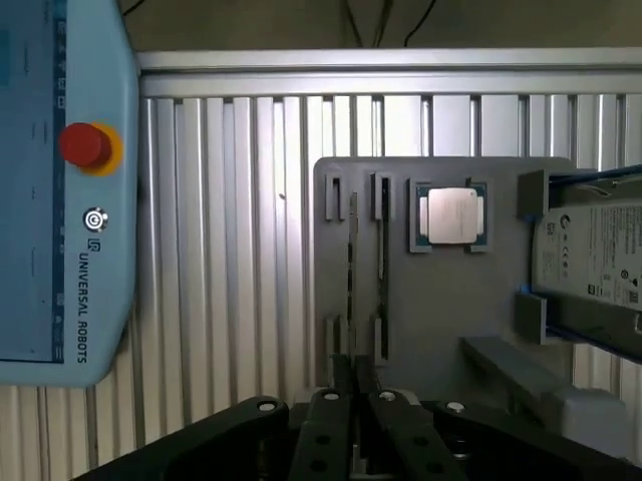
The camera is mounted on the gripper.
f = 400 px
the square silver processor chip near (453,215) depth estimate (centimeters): 29.7
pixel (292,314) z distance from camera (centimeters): 32.5
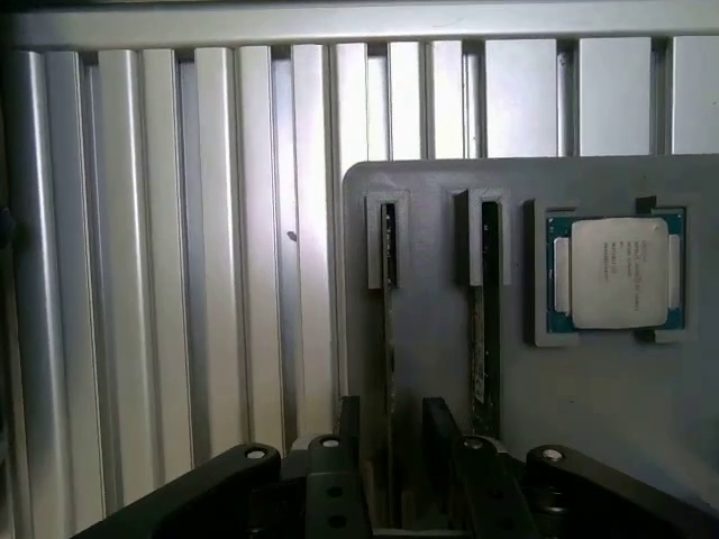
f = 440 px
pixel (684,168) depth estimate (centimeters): 17.9
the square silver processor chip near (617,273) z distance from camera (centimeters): 16.7
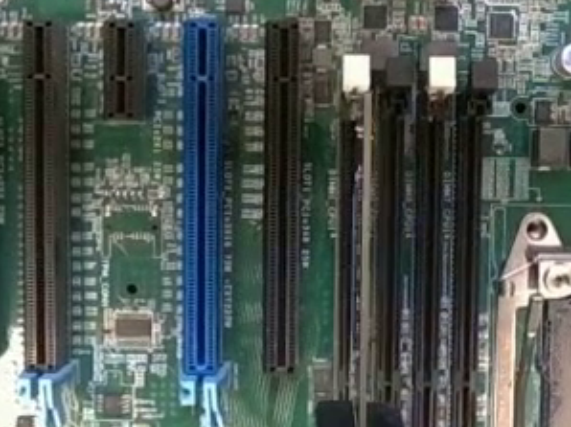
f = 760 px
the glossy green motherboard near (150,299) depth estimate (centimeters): 20.3
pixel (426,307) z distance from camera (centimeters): 20.0
